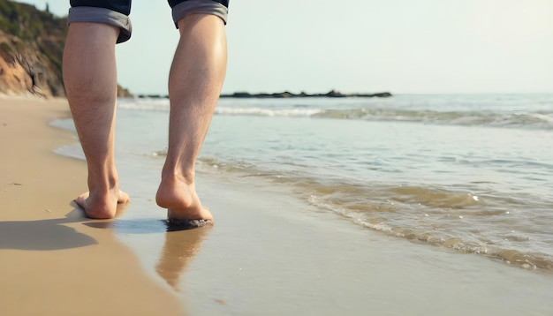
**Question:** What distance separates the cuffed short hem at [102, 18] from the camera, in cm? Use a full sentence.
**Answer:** From the viewpoint of this photo, the cuffed short hem at [102, 18] is 177.9 cm away.

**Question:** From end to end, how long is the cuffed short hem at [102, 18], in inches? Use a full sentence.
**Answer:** The length of the cuffed short hem at [102, 18] is about 5.3 in.

